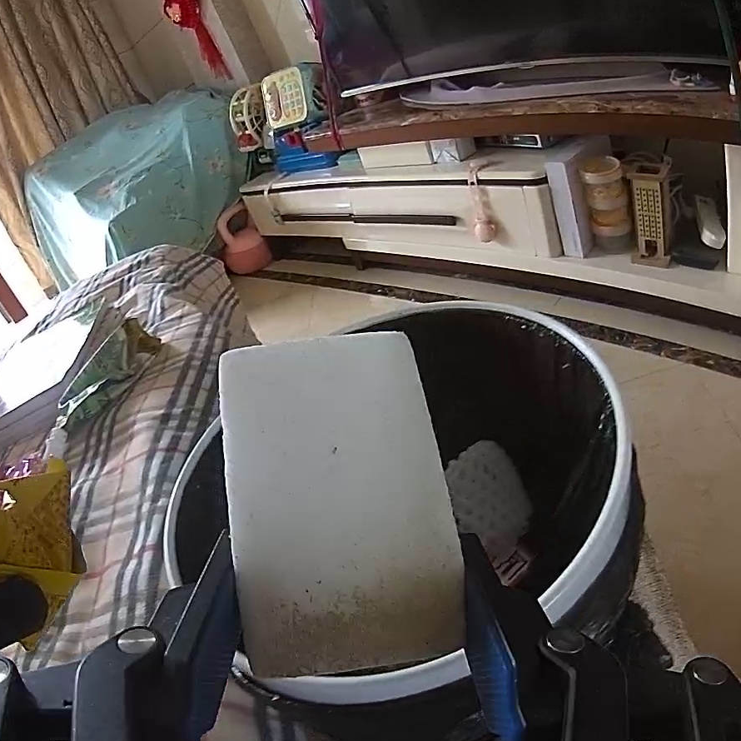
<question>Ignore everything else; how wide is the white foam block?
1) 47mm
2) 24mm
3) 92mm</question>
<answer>1) 47mm</answer>
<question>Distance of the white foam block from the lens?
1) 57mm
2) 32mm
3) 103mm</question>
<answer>3) 103mm</answer>
